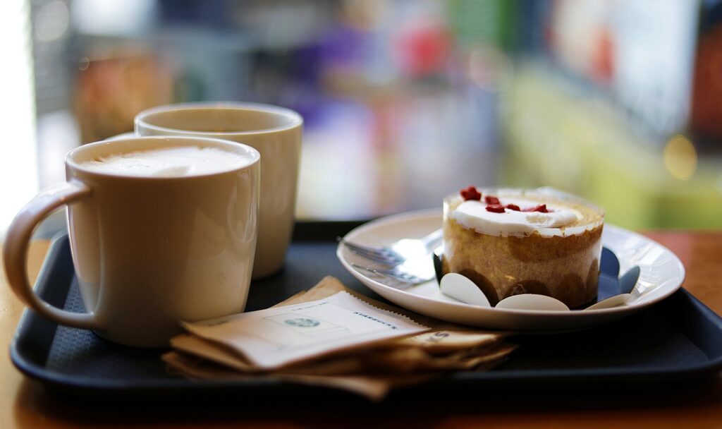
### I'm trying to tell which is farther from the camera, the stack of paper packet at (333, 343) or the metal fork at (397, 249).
The more distant is the metal fork.

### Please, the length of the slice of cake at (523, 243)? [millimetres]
79 millimetres.

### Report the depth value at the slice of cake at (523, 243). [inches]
Estimated at 21.4 inches.

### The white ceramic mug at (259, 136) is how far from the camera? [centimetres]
It's roughly 57.5 centimetres from the lens.

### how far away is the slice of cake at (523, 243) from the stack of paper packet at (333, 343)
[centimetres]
The distance is about 12.3 centimetres.

